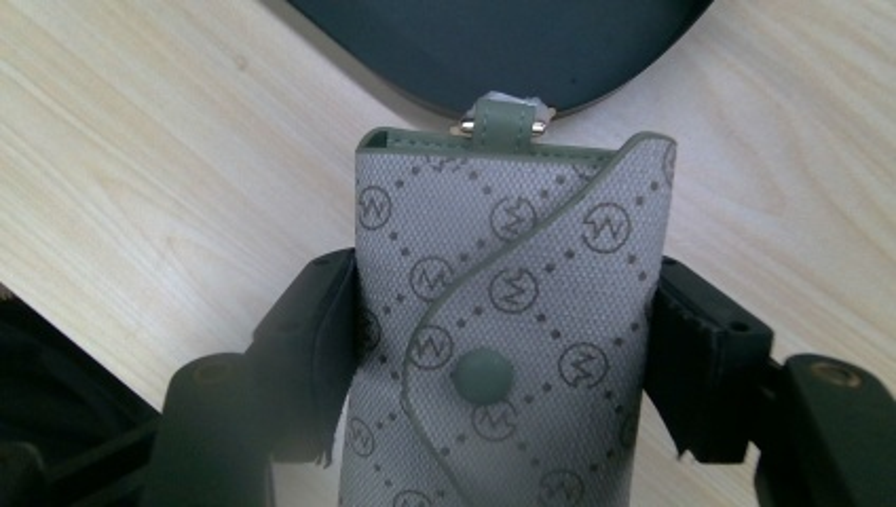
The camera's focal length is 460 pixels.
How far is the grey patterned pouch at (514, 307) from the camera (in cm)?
8.3
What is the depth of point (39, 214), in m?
0.20
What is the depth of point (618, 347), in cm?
7.9
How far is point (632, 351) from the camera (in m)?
0.08
